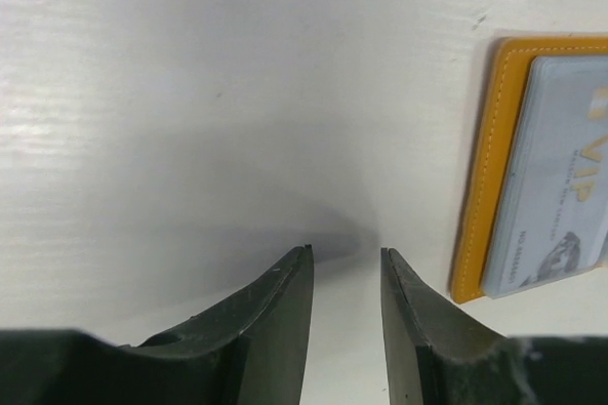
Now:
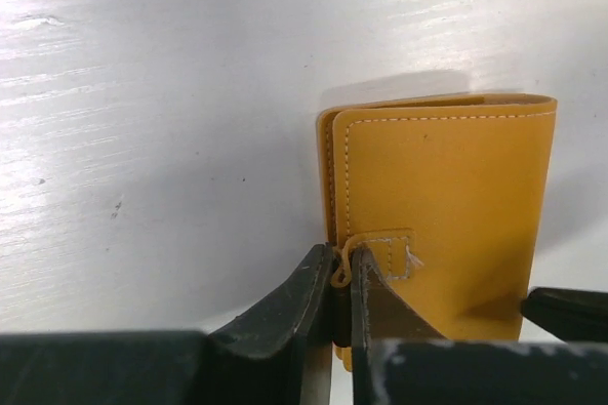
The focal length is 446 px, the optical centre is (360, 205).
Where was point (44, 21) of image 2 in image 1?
out of view
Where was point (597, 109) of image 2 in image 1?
out of view
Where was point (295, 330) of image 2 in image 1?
on the gripper
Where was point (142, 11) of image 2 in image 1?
out of view
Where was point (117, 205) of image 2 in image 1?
[482, 18]
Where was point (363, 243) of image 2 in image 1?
moved
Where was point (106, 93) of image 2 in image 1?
out of view
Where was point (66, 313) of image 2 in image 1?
[396, 112]
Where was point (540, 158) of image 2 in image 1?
out of view
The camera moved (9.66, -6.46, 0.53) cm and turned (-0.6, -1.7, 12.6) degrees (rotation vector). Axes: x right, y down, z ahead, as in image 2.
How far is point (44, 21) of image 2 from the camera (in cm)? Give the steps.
Same point in image 1: out of view, so can't triangulate
Depth by eye ≈ 10.4 cm
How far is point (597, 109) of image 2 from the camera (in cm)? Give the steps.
Same point in image 1: out of view, so can't triangulate
Depth by eye ≈ 19.1 cm
